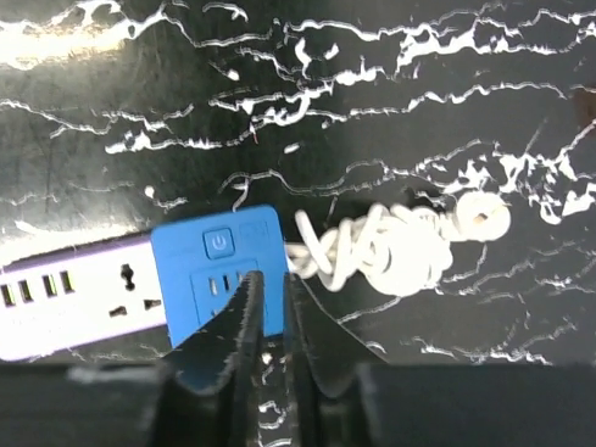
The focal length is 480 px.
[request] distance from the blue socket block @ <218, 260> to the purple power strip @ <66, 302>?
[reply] around 0.104 m
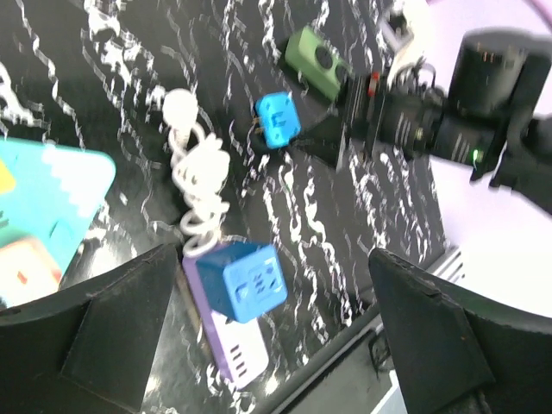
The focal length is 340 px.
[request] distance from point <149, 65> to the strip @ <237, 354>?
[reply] around 0.324 m
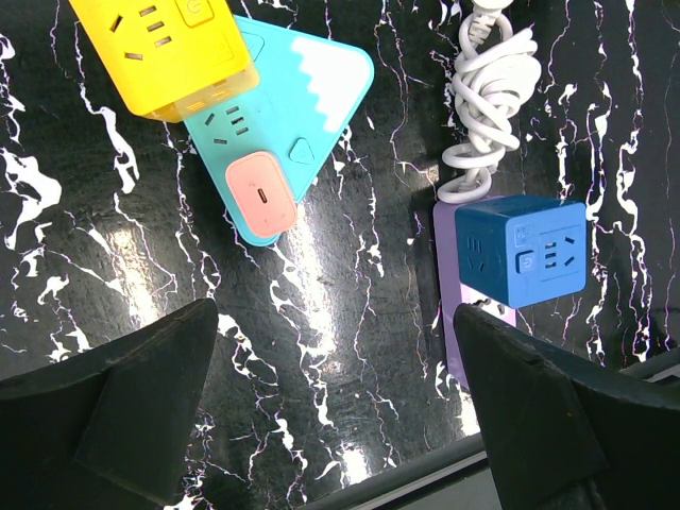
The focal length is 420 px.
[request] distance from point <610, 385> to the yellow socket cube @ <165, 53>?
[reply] around 0.196 m
